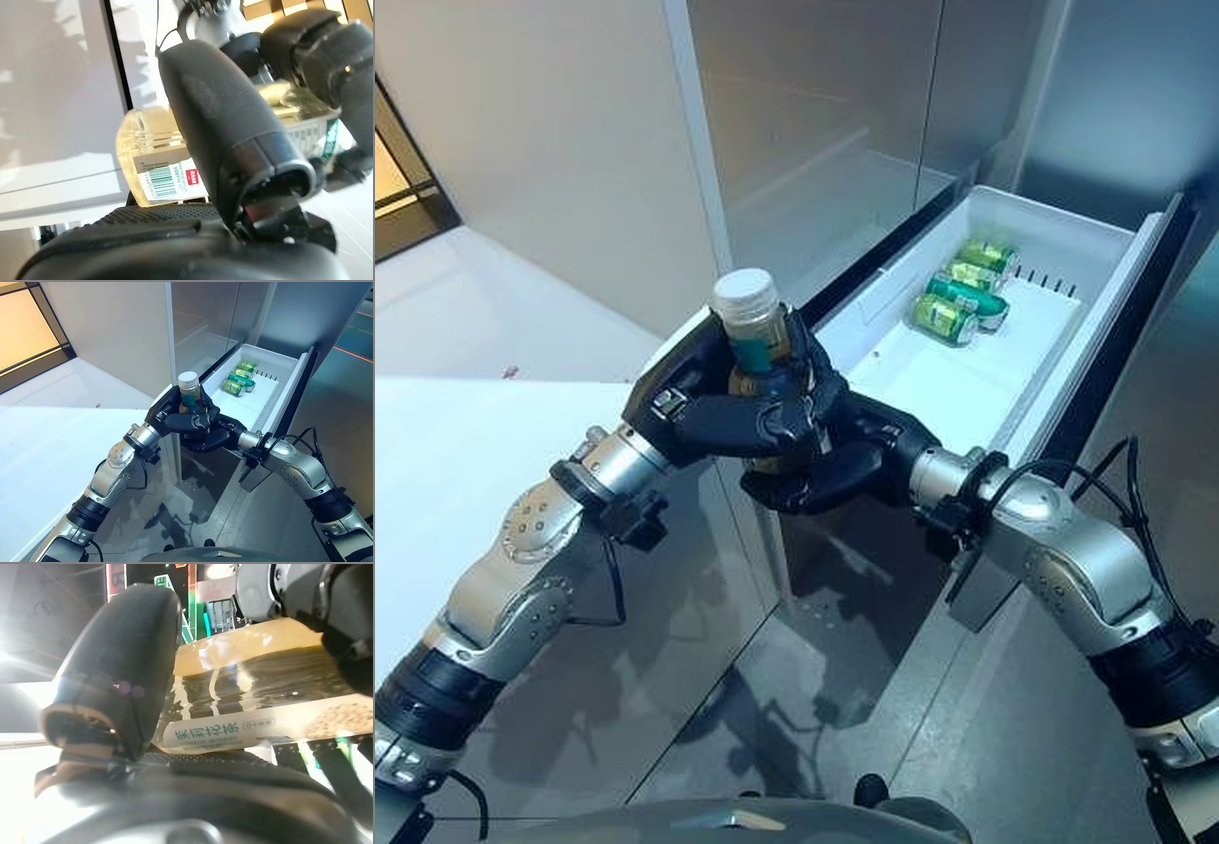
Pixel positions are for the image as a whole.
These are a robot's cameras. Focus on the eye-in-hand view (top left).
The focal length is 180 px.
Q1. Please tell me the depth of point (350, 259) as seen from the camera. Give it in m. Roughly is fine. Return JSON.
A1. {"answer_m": 0.24}

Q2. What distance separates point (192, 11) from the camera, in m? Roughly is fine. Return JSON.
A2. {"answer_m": 0.17}

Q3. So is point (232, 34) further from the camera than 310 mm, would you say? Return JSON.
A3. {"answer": false}

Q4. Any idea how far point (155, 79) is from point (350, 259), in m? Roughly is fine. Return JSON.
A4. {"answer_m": 0.37}

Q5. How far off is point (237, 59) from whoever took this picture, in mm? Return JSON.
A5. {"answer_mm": 160}

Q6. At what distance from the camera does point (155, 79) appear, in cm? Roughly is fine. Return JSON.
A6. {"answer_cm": 26}

